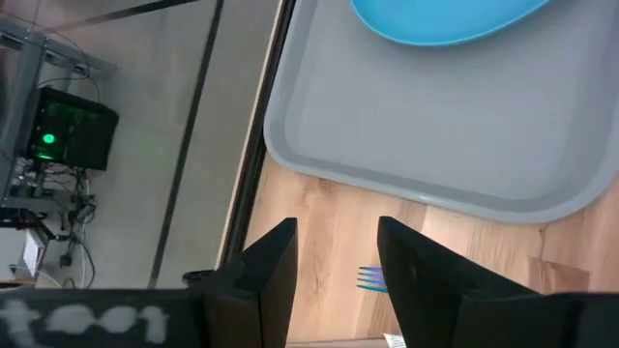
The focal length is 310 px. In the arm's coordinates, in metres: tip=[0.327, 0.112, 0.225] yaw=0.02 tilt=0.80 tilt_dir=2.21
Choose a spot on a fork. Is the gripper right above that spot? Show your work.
Fork: at (368, 274)
Going straight down, the gripper lands at: (447, 251)
Offset right in the picture ≈ -0.081 m
Offset up in the picture ≈ -0.021 m
Picture right, in the arm's axes = (cos(yaw), sin(yaw)) = (cos(0.02), sin(0.02)) = (1.000, 0.020)
Picture up, in the arm's axes = (-sin(yaw), cos(yaw)) = (-0.020, 1.000)
Move = offset right × picture right + offset up × picture up = -0.081 × (1.000, 0.020) + (-0.021) × (-0.020, 1.000) = (-0.081, -0.023) m
Target = tip + move = (0.327, 0.112) + (-0.081, -0.023) = (0.246, 0.089) m
Length of the move = √((-0.081)² + (-0.023)²) = 0.084 m
Lined up (within 0.02 m)? 0.084 ≥ 0.02, so no
